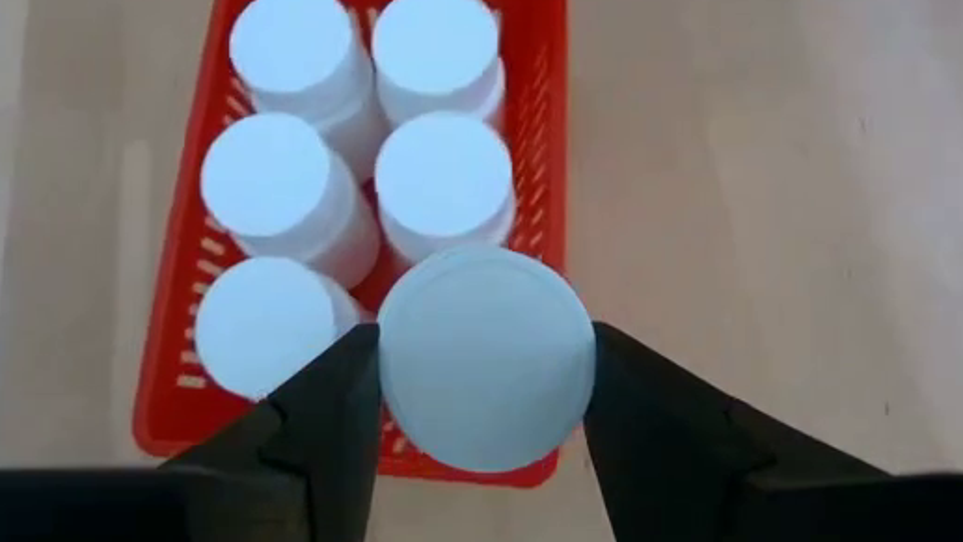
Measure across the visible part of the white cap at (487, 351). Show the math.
True size ≈ 3.7 cm
Edge pixels: (487, 246), (487, 472)
Size in the image = 472 - 246 = 226 px
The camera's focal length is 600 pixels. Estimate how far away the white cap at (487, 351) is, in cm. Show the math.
Distance from the camera = focal length × true size / size in the image = 600 × 3.7 / 226 = 9.8 cm
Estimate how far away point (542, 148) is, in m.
0.181
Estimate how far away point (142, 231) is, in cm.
24.2
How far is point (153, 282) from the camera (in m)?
0.236
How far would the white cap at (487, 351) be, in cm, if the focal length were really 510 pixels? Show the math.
Distance from the camera = focal length × true size / size in the image = 510 × 3.7 / 226 = 8.3 cm
